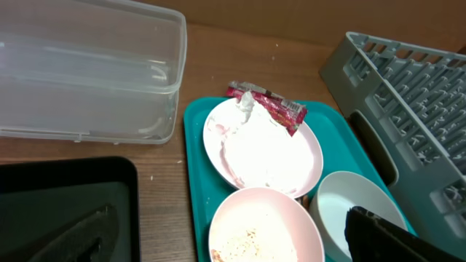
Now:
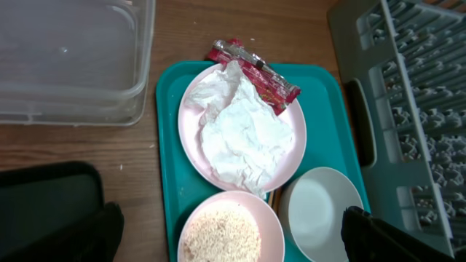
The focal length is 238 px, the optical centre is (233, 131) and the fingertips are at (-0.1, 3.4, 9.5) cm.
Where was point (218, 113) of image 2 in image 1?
[237, 130]
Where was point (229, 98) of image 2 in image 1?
[246, 121]
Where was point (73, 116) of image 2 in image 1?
[115, 134]
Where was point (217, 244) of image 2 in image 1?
[249, 250]
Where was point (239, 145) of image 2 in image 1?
[261, 157]
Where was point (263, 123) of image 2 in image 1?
[279, 137]
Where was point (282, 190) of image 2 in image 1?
[308, 202]
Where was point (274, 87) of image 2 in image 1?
[283, 111]
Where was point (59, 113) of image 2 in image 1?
[104, 132]
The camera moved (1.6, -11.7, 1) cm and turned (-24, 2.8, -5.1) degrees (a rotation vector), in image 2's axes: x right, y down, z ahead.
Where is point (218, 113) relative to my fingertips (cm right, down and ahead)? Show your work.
Match in image 1: (237, 130)
Lens distortion: small
With the camera's turn undone = (237, 130) rotated by (24, -2.8, 5.1) degrees = (230, 24)
Disparity in y = 24 - 113 = -89 px
Pixels from centre = 24 - 131 = -107 px
Depth = (focal length · move down - pixels from centre · move ahead) / disparity = (238 · (-11.7) - (-107) · 1) / (-89) = (-2784.6 - (-107)) / (-89) = -2677.6 / (-89) = 30.1 cm
Right of the camera = (x - centre x) · depth / focal length = (218 - 233) · 30.1 / 238 = -1.9 cm
Down from the camera = (y - centre y) · depth / focal length = (113 - 131) · 30.1 / 238 = -2.3 cm
From the fingertips = (right, down, depth) - fingertips = (-1.9, -2.3, 30.1) - (-0.1, 3.4, 9.5) = (-1.8, -5.7, 20.6) cm
Would closing now pinch that exact spot? no
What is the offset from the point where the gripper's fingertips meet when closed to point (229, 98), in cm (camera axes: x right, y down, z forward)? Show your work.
Match in image 1: (246, 121)
Lens distortion: small
With the camera's turn undone = (246, 121) rotated by (24, -2.8, 5.1) degrees = (241, 14)
Disparity in y = 14 - 98 = -84 px
Pixels from centre = 14 - 131 = -117 px
Depth = (focal length · move down - pixels from centre · move ahead) / disparity = (238 · (-11.7) - (-117) · 1) / (-84) = (-2784.6 - (-117)) / (-84) = -2667.6 / (-84) = 31.8 cm
Right of the camera = (x - centre x) · depth / focal length = (229 - 233) · 31.8 / 238 = -0.5 cm
Down from the camera = (y - centre y) · depth / focal length = (98 - 131) · 31.8 / 238 = -4.4 cm
From the fingertips = (right, down, depth) - fingertips = (-0.5, -4.4, 31.8) - (-0.1, 3.4, 9.5) = (-0.4, -7.8, 22.3) cm
Would closing now pinch that exact spot? no
